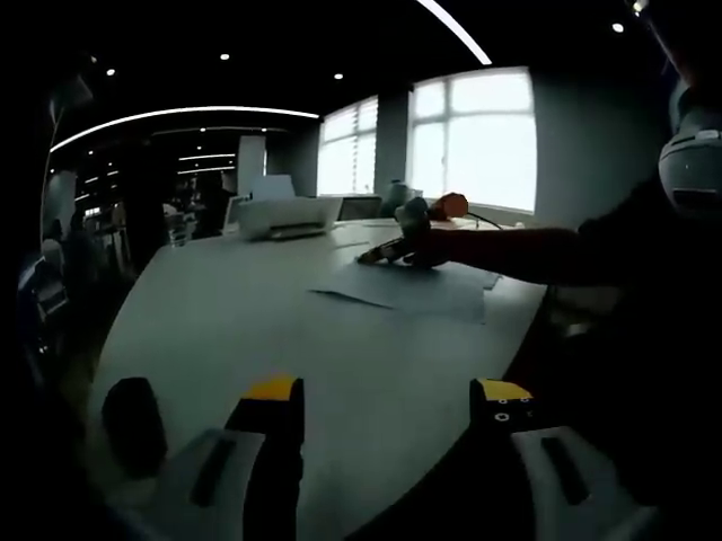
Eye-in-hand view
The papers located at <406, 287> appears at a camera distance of 0.43 metres.
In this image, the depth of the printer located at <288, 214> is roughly 0.88 metres.
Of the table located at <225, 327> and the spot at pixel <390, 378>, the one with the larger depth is the table located at <225, 327>.
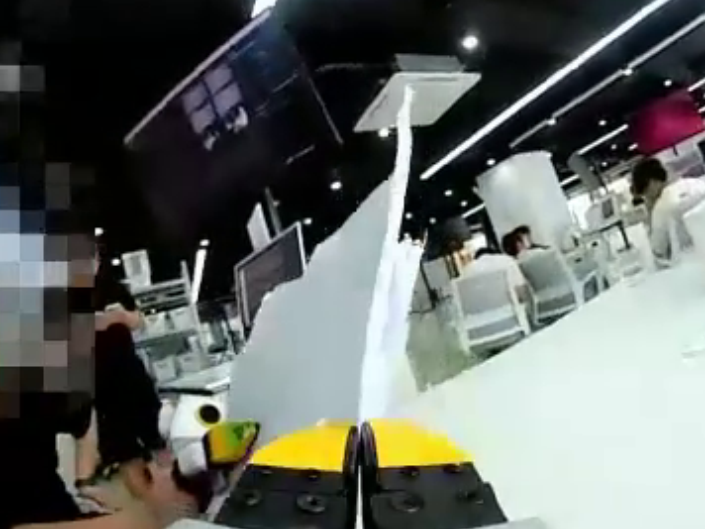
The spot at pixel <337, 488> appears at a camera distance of 0.08 metres.
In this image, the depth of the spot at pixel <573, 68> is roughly 3.55 metres.
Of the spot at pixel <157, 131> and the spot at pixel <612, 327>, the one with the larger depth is the spot at pixel <157, 131>.
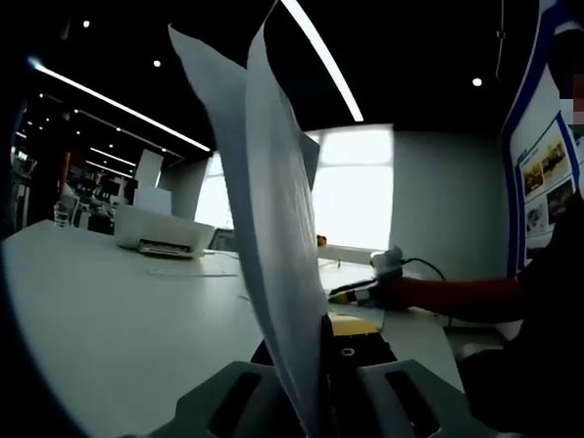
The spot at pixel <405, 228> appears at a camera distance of 2.15 metres.
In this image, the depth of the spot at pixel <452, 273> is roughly 1.73 metres.
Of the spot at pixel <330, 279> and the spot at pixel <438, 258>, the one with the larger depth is the spot at pixel <438, 258>.
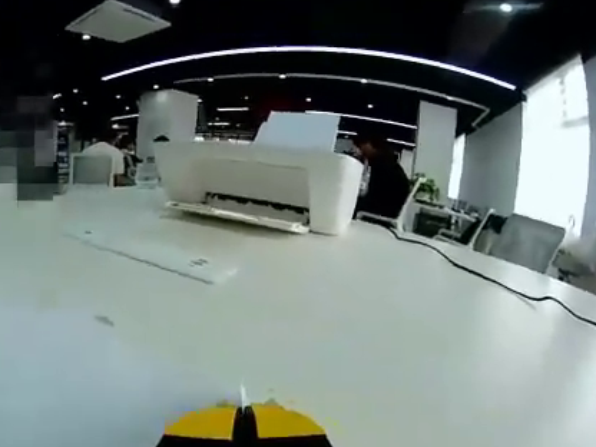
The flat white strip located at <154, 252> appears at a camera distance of 0.32 metres.
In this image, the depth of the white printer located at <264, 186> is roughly 0.60 metres.
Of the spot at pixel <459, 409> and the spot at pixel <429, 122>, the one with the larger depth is the spot at pixel <429, 122>.
